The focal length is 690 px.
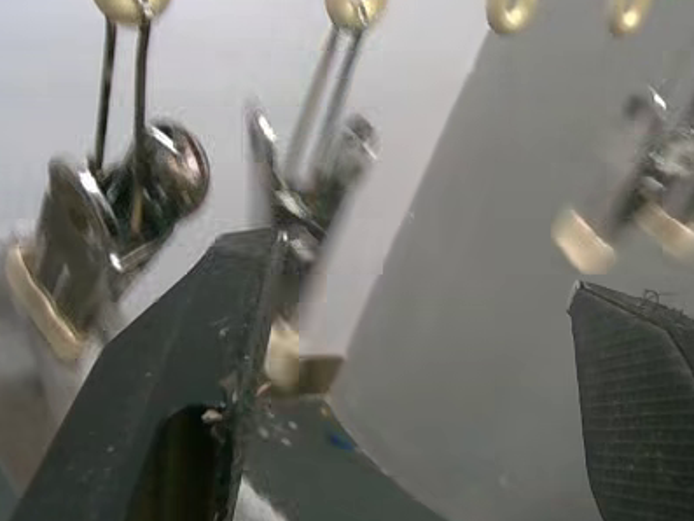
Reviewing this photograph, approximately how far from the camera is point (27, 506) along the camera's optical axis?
0.063 meters

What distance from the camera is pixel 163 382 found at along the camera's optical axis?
6.8cm

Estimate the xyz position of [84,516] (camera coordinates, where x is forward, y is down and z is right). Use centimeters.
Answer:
(6.1, 2.2, -2.3)

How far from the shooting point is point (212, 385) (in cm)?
6.8

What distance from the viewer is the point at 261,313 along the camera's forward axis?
0.262ft

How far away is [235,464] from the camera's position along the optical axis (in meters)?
0.070

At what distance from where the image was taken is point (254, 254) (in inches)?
3.54

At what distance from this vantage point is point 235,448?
0.226ft

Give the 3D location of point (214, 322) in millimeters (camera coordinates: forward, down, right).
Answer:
(76, 7, -14)

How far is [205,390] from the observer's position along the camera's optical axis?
6.7 cm

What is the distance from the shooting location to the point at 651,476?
0.076 metres

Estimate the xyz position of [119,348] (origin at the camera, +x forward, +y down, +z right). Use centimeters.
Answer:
(7.4, 0.9, -2.4)
